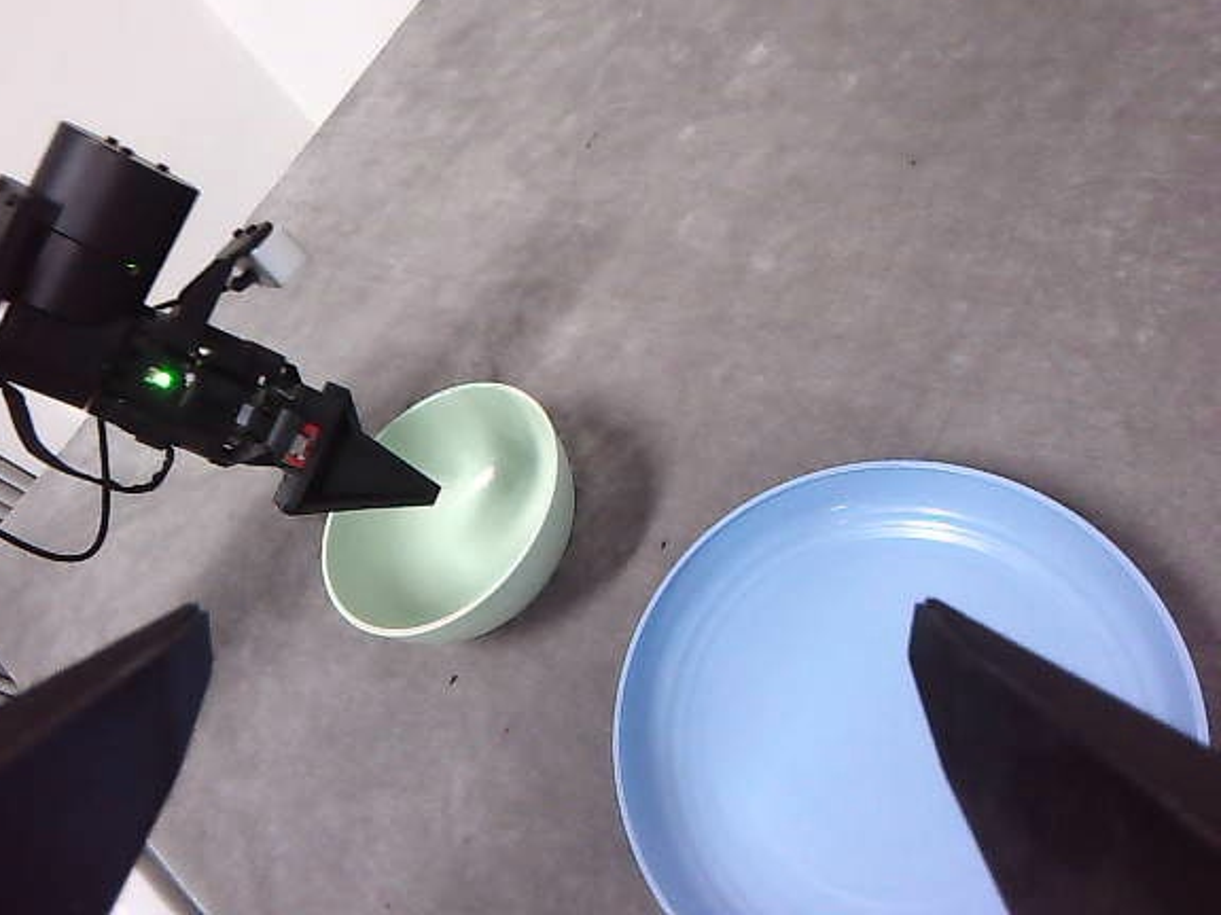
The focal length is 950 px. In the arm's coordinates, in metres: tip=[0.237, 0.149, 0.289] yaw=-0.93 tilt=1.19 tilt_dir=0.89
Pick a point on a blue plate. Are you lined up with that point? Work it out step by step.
Blue plate: at (785, 788)
Going straight down, the gripper lands: below the picture
Offset right in the picture ≈ -0.053 m
Offset up in the picture ≈ 0.074 m
Picture right, in the arm's axes = (cos(yaw), sin(yaw)) = (cos(-0.93), sin(-0.93)) = (0.598, -0.802)
Picture up, in the arm's axes = (-sin(yaw), cos(yaw)) = (0.802, 0.598)
Move = offset right × picture right + offset up × picture up = -0.053 × (0.598, -0.802) + 0.074 × (0.802, 0.598) = (0.028, 0.087) m
New position = tip + move = (0.237, 0.149) + (0.028, 0.087) = (0.265, 0.236) m
Distance to move = √(0.028² + 0.087²) = 0.091 m
Lined up (within 0.02 m)? 0.091 ≥ 0.02, so no
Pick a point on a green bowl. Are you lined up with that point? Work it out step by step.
Green bowl: at (446, 570)
Going straight down, the gripper lands: below the picture
Offset right in the picture ≈ -0.209 m
Offset up in the picture ≈ 0.210 m
Picture right, in the arm's axes = (cos(yaw), sin(yaw)) = (cos(-0.93), sin(-0.93)) = (0.598, -0.802)
Picture up, in the arm's axes = (-sin(yaw), cos(yaw)) = (0.802, 0.598)
Move = offset right × picture right + offset up × picture up = -0.209 × (0.598, -0.802) + 0.210 × (0.802, 0.598) = (0.043, 0.293) m
New position = tip + move = (0.237, 0.149) + (0.043, 0.293) = (0.280, 0.442) m
Distance to move = √(0.043² + 0.293²) = 0.296 m
Lined up (within 0.02 m)? 0.296 ≥ 0.02, so no
